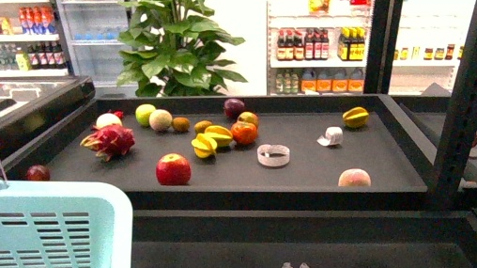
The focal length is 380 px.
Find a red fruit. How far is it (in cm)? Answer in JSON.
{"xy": [112, 141], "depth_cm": 113.7}
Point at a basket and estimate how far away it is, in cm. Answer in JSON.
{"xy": [43, 247], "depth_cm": 43.7}
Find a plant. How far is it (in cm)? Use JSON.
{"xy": [176, 64], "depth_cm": 210.3}
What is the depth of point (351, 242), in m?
0.80
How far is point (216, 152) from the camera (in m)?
1.18
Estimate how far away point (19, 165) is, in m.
1.02
